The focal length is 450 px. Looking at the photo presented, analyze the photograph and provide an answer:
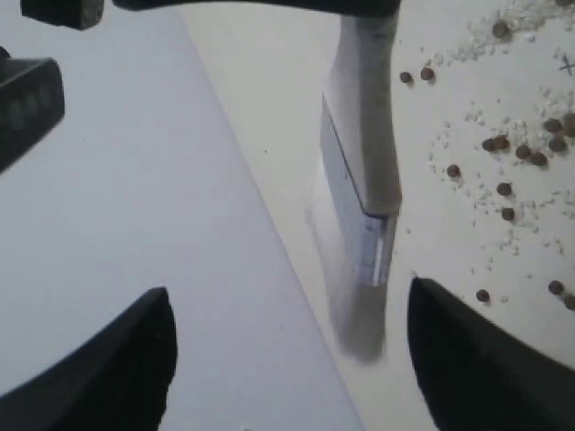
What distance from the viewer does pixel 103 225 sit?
42.7cm

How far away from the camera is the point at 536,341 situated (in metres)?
0.279

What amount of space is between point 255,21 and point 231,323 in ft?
0.988

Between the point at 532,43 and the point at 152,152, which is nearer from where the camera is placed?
the point at 532,43

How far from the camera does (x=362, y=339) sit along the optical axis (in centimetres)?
44.7

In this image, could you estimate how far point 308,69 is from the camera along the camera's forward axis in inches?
15.30

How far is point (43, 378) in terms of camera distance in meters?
0.079

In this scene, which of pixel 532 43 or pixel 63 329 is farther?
pixel 63 329

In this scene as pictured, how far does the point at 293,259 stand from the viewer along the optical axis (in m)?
0.517

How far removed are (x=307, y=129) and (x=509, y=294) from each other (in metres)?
0.219

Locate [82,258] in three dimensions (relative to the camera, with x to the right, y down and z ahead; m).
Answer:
(-0.183, 0.038, 0.406)

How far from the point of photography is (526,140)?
243 mm

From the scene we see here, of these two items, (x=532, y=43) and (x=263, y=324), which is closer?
(x=532, y=43)

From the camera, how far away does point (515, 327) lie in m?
0.289

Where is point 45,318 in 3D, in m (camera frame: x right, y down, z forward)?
(-0.198, 0.084, 0.375)

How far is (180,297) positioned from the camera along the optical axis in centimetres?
44.0

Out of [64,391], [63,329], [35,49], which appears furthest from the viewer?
[35,49]

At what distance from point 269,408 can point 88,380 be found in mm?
408

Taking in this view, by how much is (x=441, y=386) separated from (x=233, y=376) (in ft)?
1.222

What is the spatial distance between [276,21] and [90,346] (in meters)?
0.381

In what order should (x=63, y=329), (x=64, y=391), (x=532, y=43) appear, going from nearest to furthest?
(x=64, y=391) → (x=532, y=43) → (x=63, y=329)

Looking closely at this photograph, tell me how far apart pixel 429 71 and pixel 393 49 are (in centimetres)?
3.6

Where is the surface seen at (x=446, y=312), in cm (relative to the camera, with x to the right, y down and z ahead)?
(3.3, 2.0, 9.7)
